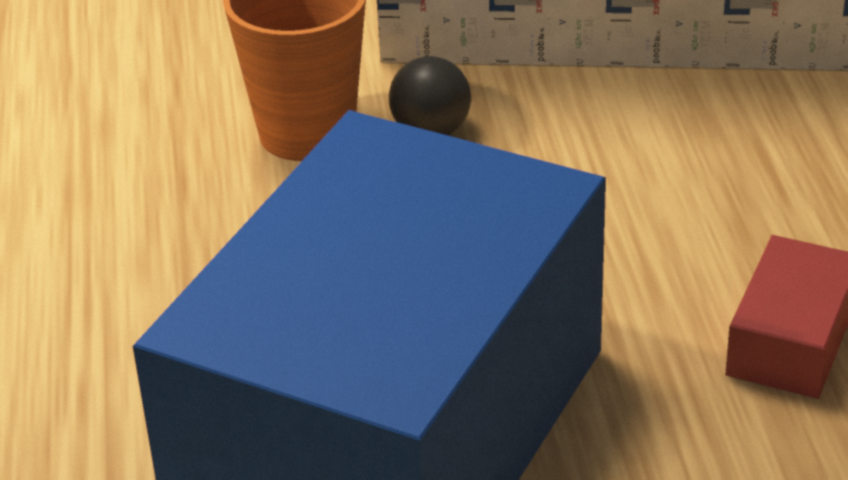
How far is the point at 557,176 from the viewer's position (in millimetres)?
746

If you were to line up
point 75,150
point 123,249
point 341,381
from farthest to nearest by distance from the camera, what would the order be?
point 75,150, point 123,249, point 341,381

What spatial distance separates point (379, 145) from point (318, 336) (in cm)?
11.7

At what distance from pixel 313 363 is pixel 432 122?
261 mm

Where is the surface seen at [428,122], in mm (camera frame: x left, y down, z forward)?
(-2, -55, 904)

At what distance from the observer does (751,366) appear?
778 mm

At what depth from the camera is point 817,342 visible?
0.760 meters

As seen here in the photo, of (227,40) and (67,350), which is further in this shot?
(227,40)

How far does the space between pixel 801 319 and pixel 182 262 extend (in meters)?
0.275

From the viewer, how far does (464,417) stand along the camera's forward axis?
669 mm

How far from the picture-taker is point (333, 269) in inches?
27.79

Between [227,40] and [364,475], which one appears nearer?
[364,475]

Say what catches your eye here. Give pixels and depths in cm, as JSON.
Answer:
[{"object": "ball", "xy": [430, 95], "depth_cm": 89.9}, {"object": "box", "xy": [383, 318], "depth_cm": 68.3}]

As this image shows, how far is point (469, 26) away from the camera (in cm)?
96.3

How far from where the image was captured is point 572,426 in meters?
0.768

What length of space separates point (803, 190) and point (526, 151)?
0.131 metres

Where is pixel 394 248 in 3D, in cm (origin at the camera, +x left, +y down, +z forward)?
(1.1, 0.3, 71.4)

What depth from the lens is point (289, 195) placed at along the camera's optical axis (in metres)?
0.743
